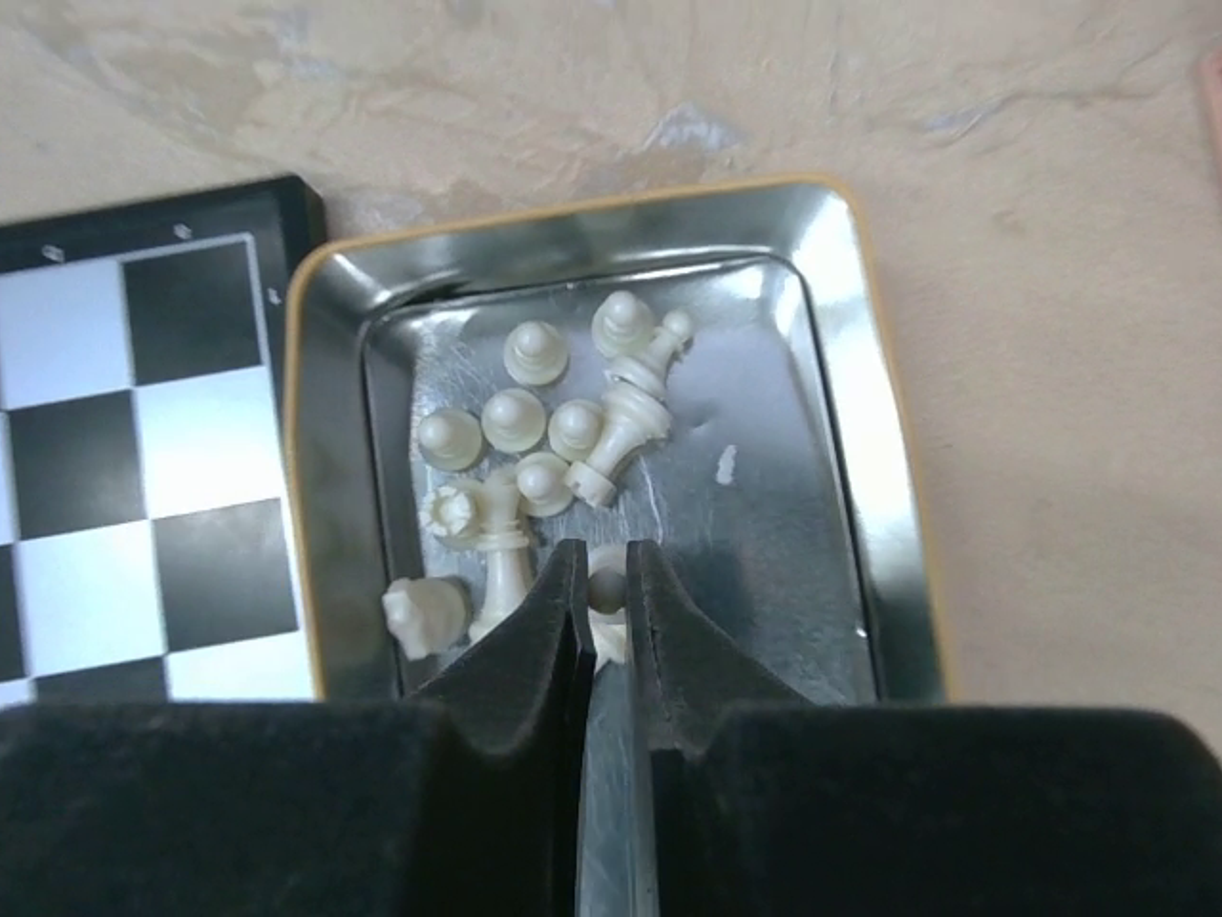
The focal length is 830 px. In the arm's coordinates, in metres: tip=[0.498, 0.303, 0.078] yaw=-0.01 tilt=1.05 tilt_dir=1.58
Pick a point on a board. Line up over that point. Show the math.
Board: pixel (42, 514)
Spot straight below the gripper: (617, 566)
Offset right in the image ≈ -0.133 m
Offset up in the image ≈ 0.012 m
Image right, in the arm's axes = (cos(yaw), sin(yaw)) = (cos(-0.01), sin(-0.01)) = (1.000, -0.010)
Image up, in the arm's axes = (-sin(yaw), cos(yaw)) = (0.010, 1.000)
Move = offset right × image right + offset up × image up = -0.133 × (1.000, -0.010) + 0.012 × (0.010, 1.000) = (-0.133, 0.013) m
New position = tip + move = (0.498, 0.303) + (-0.133, 0.013) = (0.365, 0.316) m
Distance to move = √((-0.133)² + 0.013²) = 0.134 m
Lined up before moving (within 0.02 m)? 0.134 ≥ 0.02, so no
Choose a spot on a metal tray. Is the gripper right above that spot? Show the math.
Metal tray: pixel (795, 539)
Spot straight below the gripper: (617, 566)
Offset right in the image ≈ 0.043 m
Offset up in the image ≈ 0.006 m
Image right, in the arm's axes = (cos(yaw), sin(yaw)) = (cos(-0.01), sin(-0.01)) = (1.000, -0.010)
Image up, in the arm's axes = (-sin(yaw), cos(yaw)) = (0.010, 1.000)
Move = offset right × image right + offset up × image up = 0.043 × (1.000, -0.010) + 0.006 × (0.010, 1.000) = (0.043, 0.006) m
New position = tip + move = (0.498, 0.303) + (0.043, 0.006) = (0.541, 0.309) m
Distance to move = √(0.043² + 0.006²) = 0.043 m
Lined up (within 0.02 m)? 0.043 ≥ 0.02, so no
